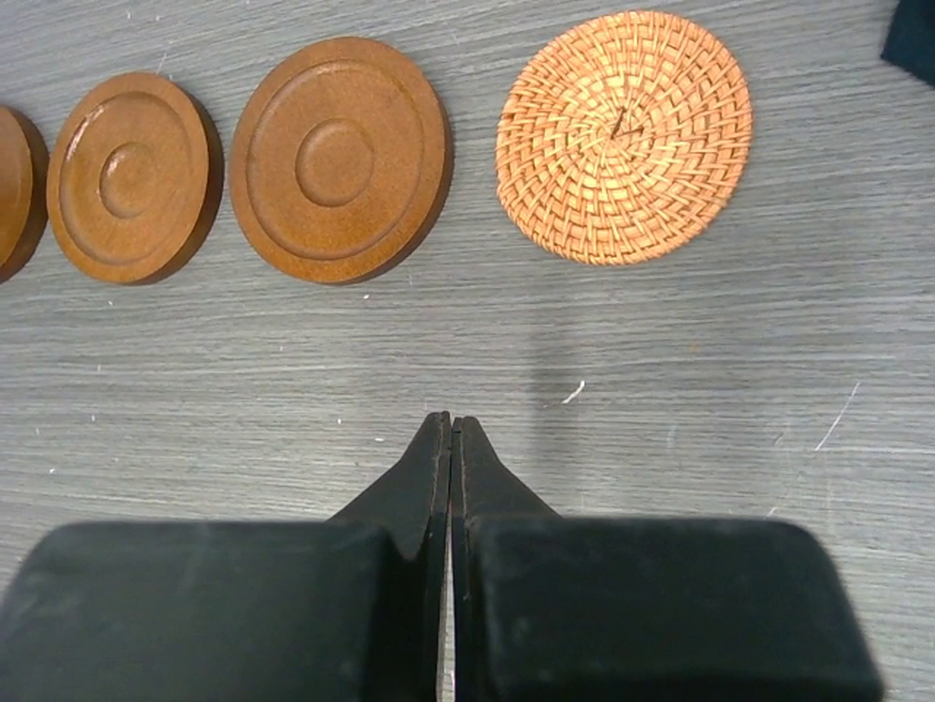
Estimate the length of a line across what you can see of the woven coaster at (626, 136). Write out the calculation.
Real span ≈ 9.6 cm
Edge pixels: (497, 129), (749, 147)
Span in the image = sqrt((749 - 497)^2 + (147 - 129)^2) = 253 px
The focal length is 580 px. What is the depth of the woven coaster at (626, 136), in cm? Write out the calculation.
Depth = focal length * real span / span in the image = 580 * 9.6 / 253 = 22.0 cm
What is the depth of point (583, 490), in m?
0.227
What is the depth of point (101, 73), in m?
0.315
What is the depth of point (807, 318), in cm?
20.5
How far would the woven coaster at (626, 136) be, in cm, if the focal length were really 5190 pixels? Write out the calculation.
Depth = focal length * real span / span in the image = 5190 * 9.6 / 253 = 196.9 cm
